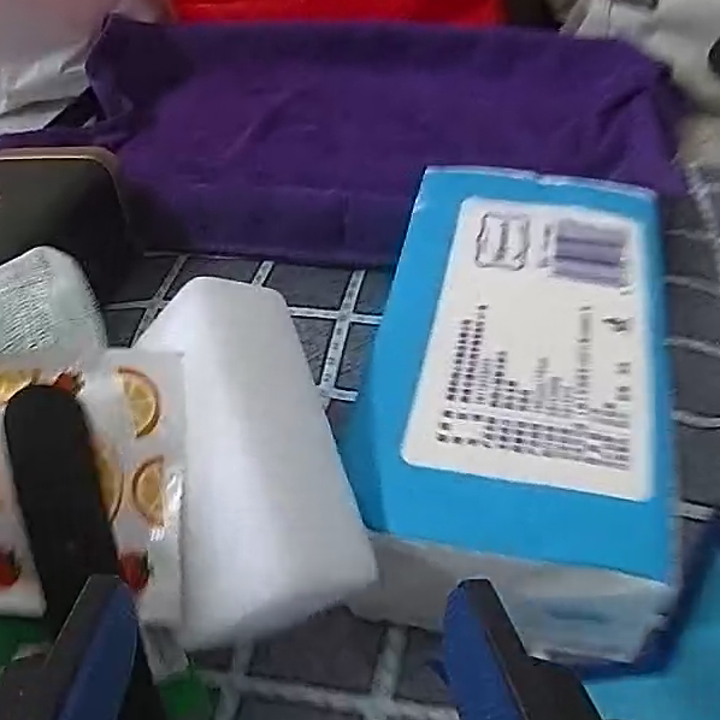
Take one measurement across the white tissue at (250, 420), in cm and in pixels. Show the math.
Real span ≈ 8.4 cm
Edges: (230, 282), (281, 630)
Span in the image = √((281 - 230)² + (630 - 282)²) = 352 px
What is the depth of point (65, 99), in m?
0.494
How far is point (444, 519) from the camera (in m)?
0.173
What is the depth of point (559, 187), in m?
0.245
